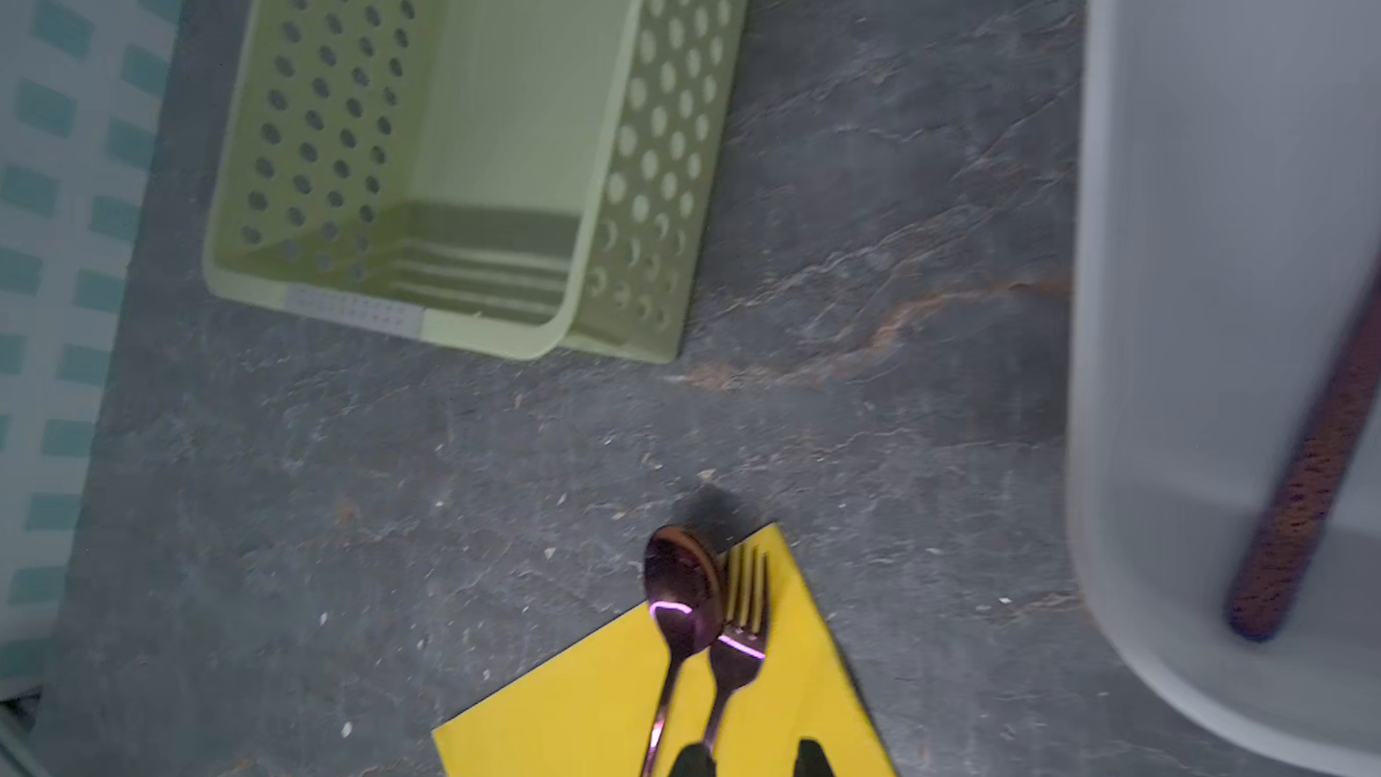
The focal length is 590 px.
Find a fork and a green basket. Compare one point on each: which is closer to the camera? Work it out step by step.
Fork: pixel (742, 648), depth ≈ 23.7 cm
Green basket: pixel (465, 178), depth ≈ 31.8 cm
Comparison: 23.7 < 31.8
Closer to the camera: fork
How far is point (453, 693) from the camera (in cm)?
29.9
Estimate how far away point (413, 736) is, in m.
0.307
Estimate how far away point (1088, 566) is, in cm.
14.1
